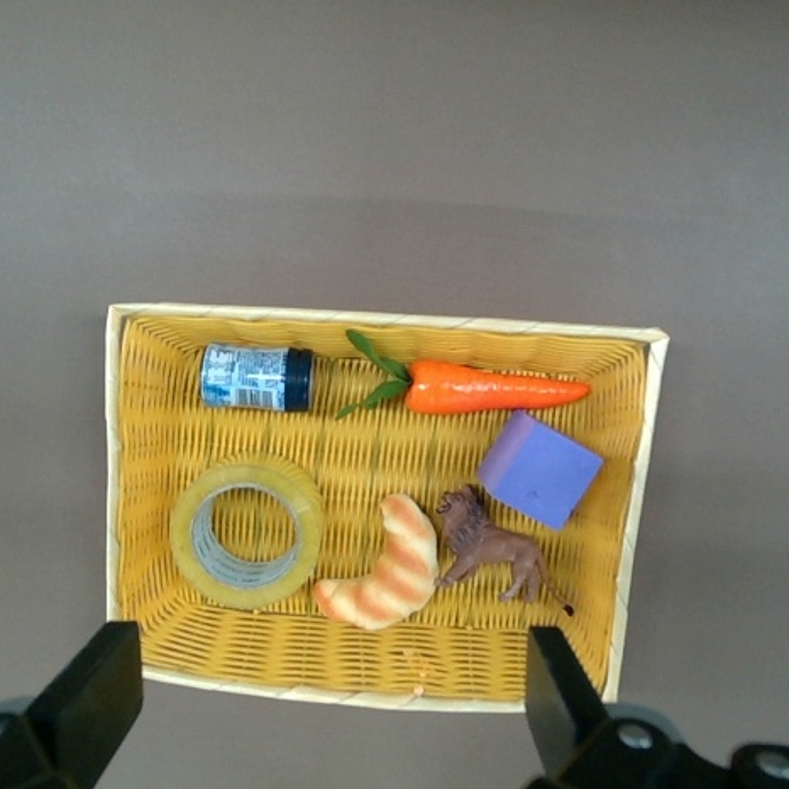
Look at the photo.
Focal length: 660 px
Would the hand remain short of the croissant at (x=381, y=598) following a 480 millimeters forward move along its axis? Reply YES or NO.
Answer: NO
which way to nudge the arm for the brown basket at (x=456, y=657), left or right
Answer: Hmm, right.
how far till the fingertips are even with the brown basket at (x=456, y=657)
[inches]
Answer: The brown basket at (x=456, y=657) is 13.0 inches ahead.
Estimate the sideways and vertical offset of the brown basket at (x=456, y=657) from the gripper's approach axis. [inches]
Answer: The gripper should go 2.8 inches to the right and 7.1 inches down.
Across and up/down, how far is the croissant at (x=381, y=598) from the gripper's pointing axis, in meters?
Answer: Aligning the claw with the croissant at (x=381, y=598) in the gripper's own frame takes 0.013 meters to the right and 0.132 meters down.
